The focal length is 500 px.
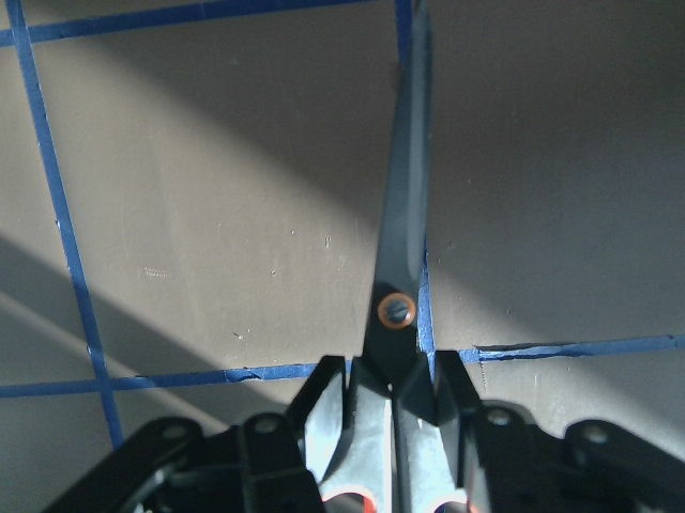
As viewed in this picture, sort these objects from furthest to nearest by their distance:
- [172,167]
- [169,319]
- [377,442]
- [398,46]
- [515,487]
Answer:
[169,319] > [172,167] > [398,46] > [377,442] > [515,487]

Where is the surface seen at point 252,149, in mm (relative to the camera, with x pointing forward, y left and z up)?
(319, 63, 68)

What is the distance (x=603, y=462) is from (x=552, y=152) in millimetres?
254

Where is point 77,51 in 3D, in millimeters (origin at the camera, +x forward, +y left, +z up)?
(307, 168, 126)

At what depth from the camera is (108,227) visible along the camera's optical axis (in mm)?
335

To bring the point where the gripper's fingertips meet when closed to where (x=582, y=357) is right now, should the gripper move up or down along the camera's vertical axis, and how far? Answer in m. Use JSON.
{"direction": "down", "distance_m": 0.033}

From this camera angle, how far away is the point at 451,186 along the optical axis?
0.321 m

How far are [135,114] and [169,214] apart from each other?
0.066m

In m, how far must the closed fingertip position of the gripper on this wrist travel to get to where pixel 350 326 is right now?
0.189

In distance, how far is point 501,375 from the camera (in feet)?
1.157

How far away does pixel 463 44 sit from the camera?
0.299 m

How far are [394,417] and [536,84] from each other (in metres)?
0.244

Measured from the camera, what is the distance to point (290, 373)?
14.10 inches

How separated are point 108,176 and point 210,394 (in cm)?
16.8

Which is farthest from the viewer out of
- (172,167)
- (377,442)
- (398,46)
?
(172,167)

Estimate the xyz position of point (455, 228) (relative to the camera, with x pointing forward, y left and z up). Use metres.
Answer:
(0.328, -0.068, 0.018)

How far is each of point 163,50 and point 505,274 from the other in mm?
260

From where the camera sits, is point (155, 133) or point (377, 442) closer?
point (377, 442)

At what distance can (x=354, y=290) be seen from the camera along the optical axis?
13.41 inches

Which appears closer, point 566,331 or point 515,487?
point 515,487

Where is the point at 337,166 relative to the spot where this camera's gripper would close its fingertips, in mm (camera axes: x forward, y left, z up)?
(161, 20, 96)

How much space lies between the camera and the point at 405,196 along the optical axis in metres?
0.138

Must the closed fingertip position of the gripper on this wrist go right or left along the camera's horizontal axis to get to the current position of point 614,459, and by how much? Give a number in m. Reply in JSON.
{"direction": "right", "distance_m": 0.039}

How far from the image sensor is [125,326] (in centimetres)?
35.4

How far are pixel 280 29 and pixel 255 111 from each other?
51 millimetres

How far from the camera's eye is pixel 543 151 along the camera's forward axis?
0.314 meters

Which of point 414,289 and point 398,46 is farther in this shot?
point 398,46
